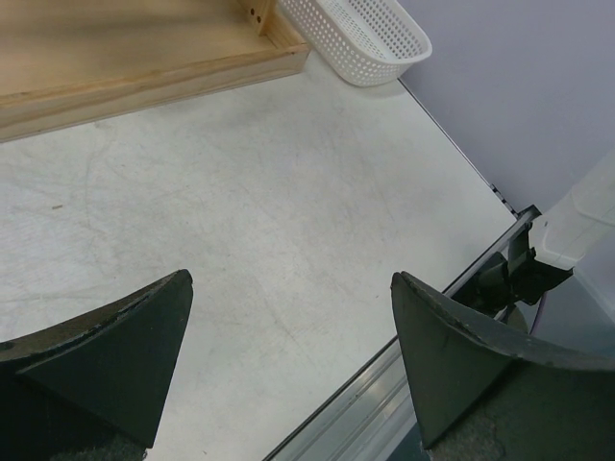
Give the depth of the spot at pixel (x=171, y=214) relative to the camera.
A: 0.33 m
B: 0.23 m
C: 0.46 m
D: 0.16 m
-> C
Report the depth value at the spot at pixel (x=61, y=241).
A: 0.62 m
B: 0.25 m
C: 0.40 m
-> C
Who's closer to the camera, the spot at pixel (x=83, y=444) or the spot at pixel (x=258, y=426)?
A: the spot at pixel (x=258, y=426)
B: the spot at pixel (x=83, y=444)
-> B
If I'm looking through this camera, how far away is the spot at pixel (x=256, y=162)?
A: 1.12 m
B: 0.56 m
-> B
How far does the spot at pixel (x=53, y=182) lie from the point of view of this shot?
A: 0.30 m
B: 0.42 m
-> B
